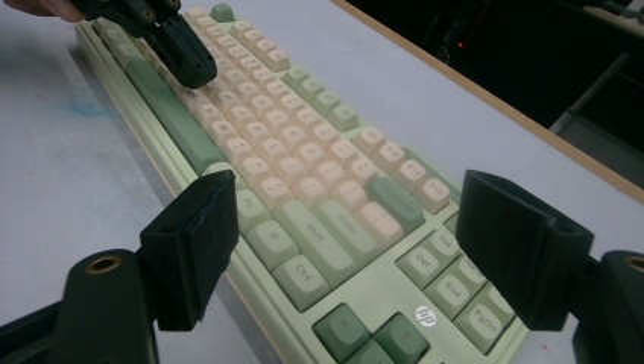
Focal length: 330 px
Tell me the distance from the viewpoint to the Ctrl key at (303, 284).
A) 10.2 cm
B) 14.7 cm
B)
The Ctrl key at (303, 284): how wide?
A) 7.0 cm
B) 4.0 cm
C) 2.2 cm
C)
